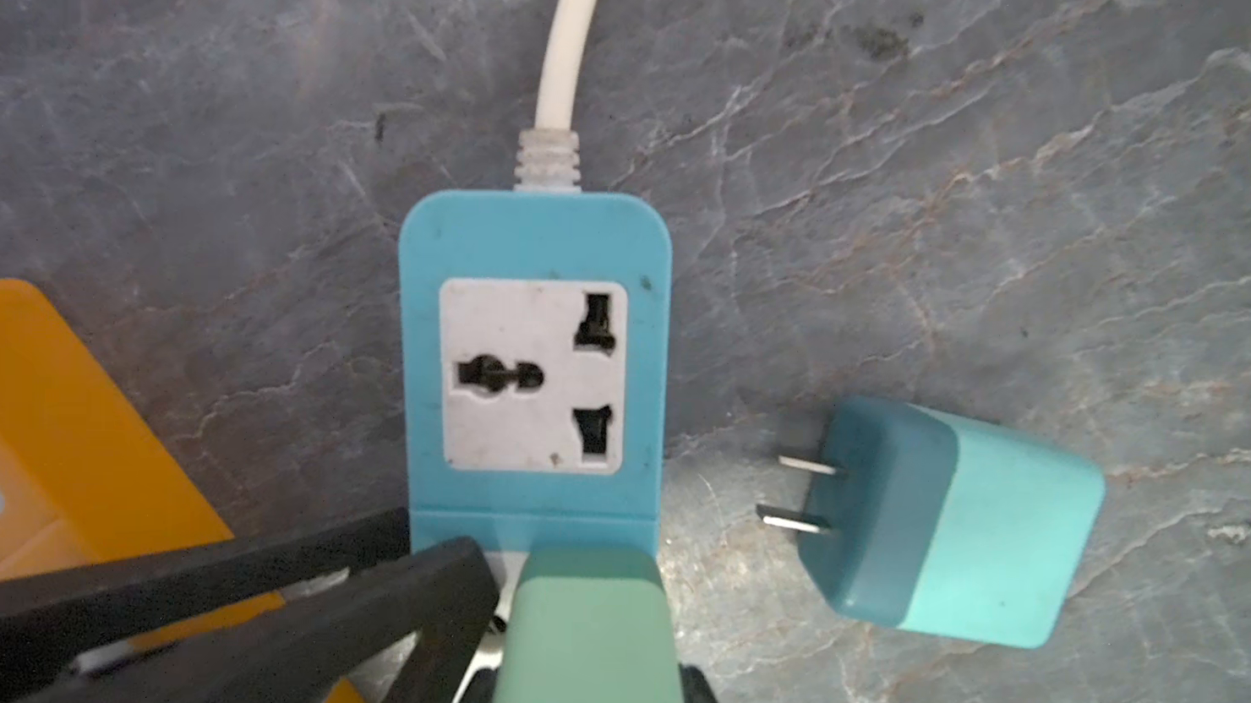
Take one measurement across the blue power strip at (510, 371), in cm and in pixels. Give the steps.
Physical span: about 4.8 cm
Edge pixels: (405, 368), (666, 376)
Apparent span = sqrt((666 - 405)^2 + (376 - 368)^2) = 261 px
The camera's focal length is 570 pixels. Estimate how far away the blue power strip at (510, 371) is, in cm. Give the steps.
Distance = focal length * physical span / apparent span = 570 * 4.8 / 261 = 10.5 cm
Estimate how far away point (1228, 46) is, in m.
0.118
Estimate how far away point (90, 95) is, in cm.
12.9
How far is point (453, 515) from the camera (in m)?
0.111
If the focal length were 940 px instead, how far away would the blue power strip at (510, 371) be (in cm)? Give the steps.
Distance = focal length * physical span / apparent span = 940 * 4.8 / 261 = 17.3 cm
